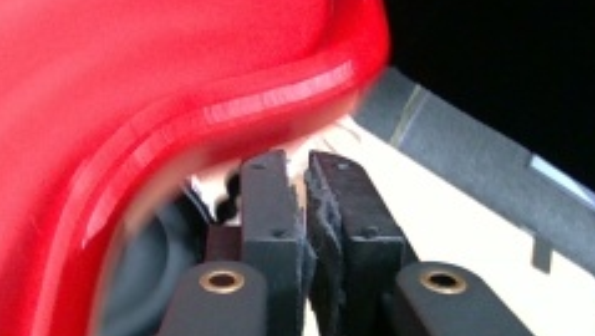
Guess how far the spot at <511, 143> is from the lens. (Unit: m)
1.648m from the camera.
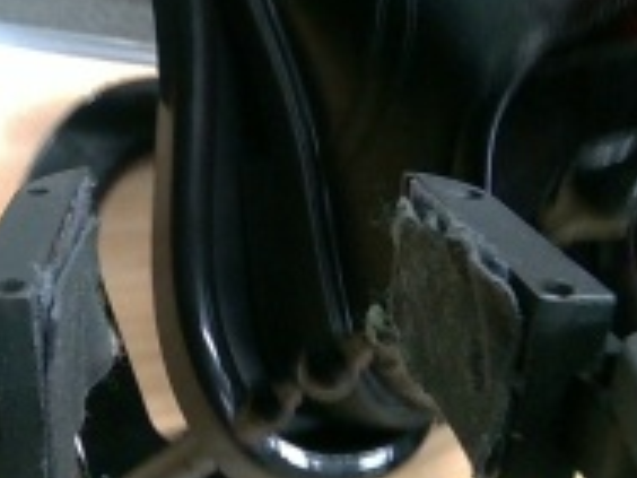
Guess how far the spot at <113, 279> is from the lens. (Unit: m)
0.348m from the camera.
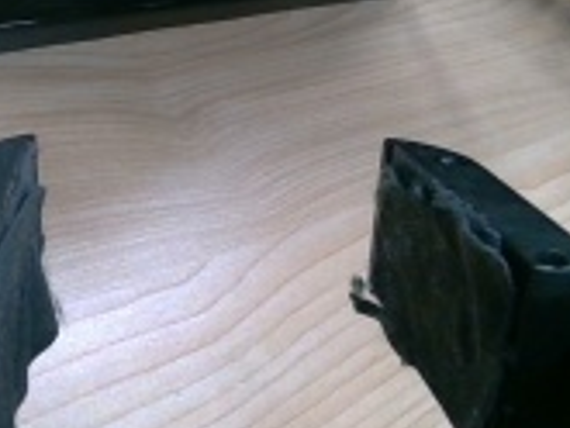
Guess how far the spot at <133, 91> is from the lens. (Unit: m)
0.236m from the camera.
